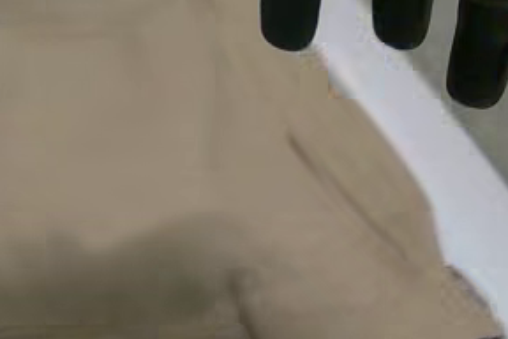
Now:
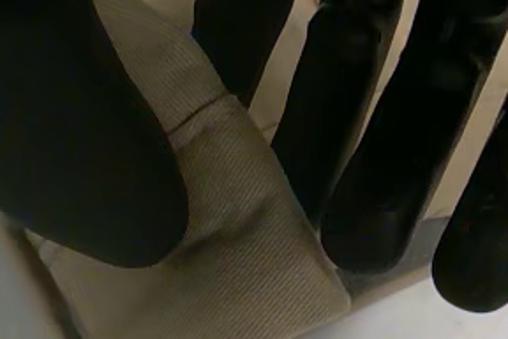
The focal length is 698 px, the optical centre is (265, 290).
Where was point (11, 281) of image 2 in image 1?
out of view
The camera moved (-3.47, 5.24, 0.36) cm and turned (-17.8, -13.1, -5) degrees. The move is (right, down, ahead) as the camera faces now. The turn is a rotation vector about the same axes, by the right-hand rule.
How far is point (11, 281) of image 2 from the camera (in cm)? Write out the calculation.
Match in image 1: out of view, so can't triangulate
Depth by eye ≈ 15.0 cm
